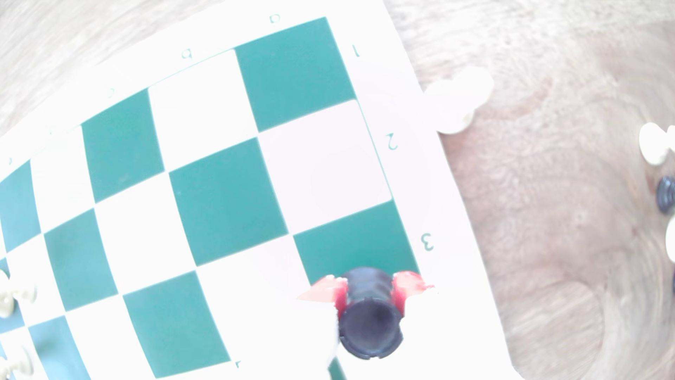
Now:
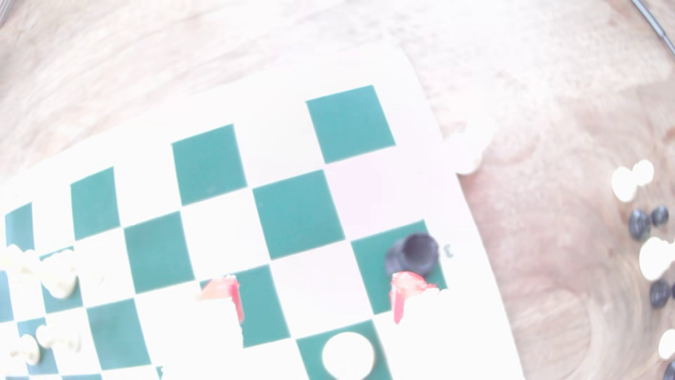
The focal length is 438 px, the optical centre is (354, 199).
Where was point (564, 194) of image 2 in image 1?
[581, 157]
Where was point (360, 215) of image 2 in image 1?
[305, 199]
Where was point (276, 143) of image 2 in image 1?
[195, 108]
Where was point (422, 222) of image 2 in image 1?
[391, 203]
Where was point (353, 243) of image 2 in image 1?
[298, 237]
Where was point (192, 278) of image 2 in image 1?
[115, 291]
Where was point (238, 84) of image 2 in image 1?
[150, 37]
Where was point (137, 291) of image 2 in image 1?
[67, 309]
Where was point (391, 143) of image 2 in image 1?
[350, 96]
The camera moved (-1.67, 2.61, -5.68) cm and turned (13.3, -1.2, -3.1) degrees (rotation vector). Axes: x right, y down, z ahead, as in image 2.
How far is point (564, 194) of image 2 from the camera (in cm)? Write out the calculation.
Match in image 1: (581, 157)
Lens distortion: too large to triangulate
Estimated depth: about 20.8 cm
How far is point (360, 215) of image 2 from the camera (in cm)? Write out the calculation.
Match in image 1: (305, 199)
Lens distortion: small
With the camera's turn undone = (305, 199) rotated by (-13.3, 1.2, 3.1) degrees = (310, 300)
Shift in y = 300 - 215 = 85 px
Pixels from centre = 300 - 199 = 101 px
Depth = (focal length * move down - pixels from centre * move ahead) / shift = (438 * 2.61 - 101 * (-5.68)) / 85 = (1143.18 - (-573.68)) / 85 = 1716.86 / 85 = 20.2 cm
